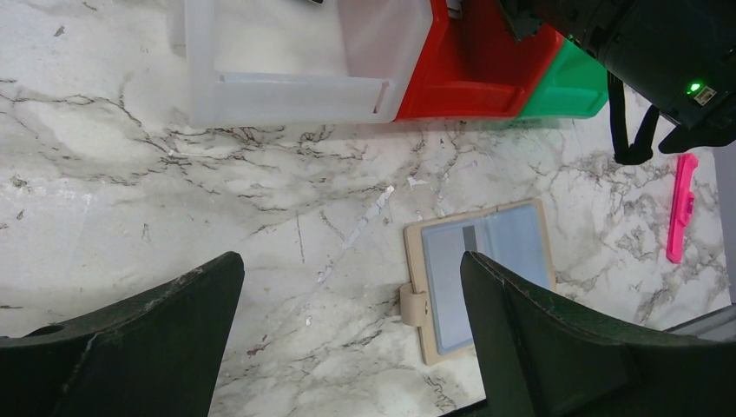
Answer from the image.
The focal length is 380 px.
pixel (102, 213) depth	18 centimetres
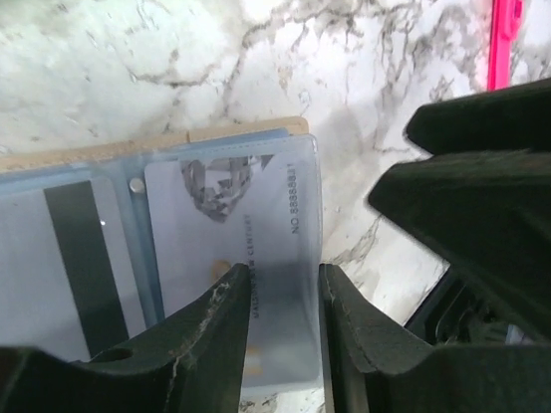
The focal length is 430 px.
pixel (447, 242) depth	11 centimetres
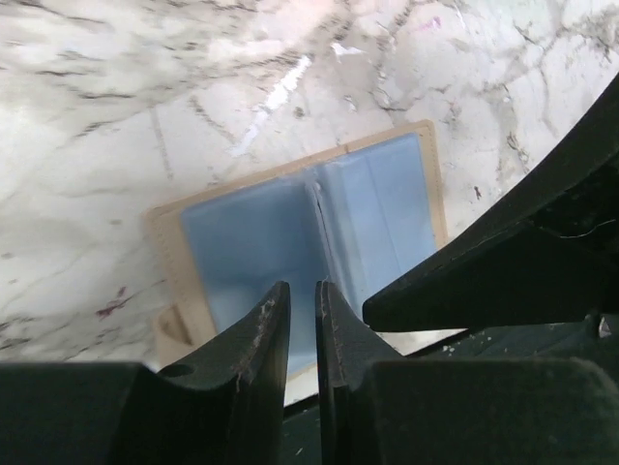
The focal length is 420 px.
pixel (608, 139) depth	9 centimetres
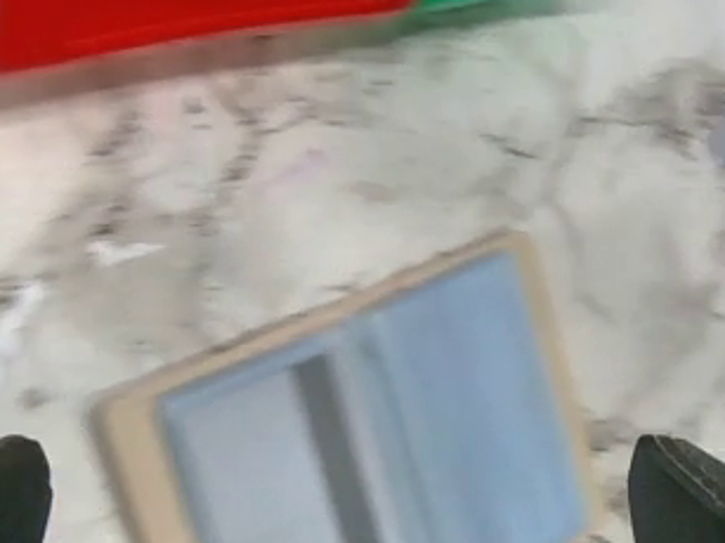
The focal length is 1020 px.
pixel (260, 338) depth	27 centimetres
